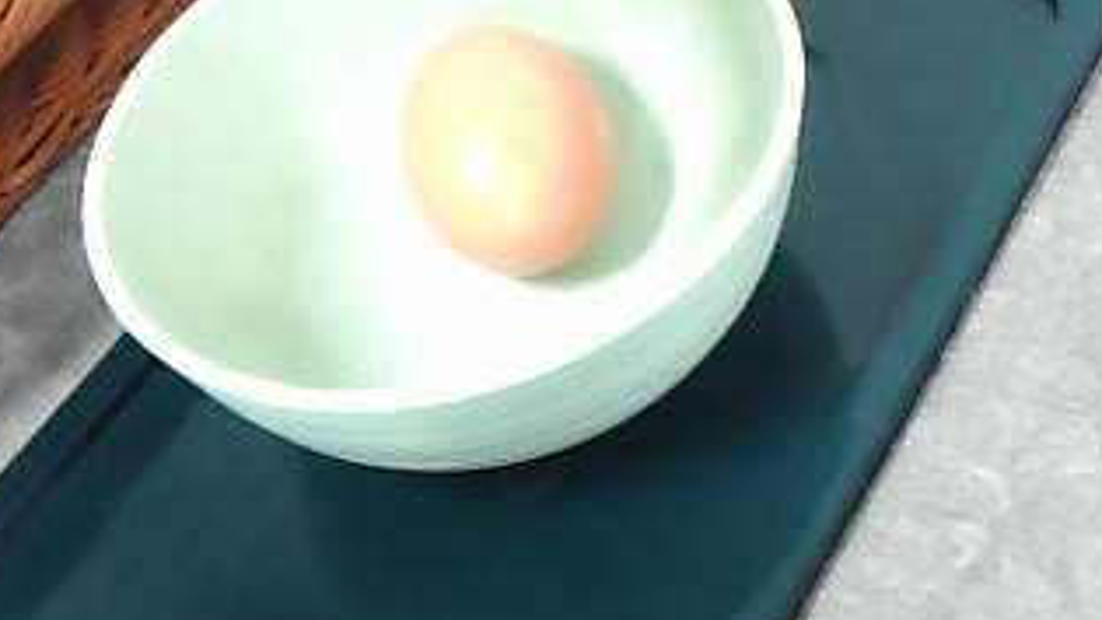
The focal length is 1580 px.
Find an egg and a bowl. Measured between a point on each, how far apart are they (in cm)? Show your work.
Egg: pixel (509, 134), depth ≈ 31.2 cm
Bowl: pixel (260, 246), depth ≈ 31.9 cm
Offset across the image ≈ 5.5 cm
Depth offset = 31.9 − 31.2 = 0.7 cm
Distance = √(offset across the image² + depth offset²) = √(5.5² + 0.7²) = 5.5 cm
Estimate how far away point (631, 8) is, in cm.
33.0
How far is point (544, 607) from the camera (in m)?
0.295
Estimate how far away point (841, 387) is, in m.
0.314
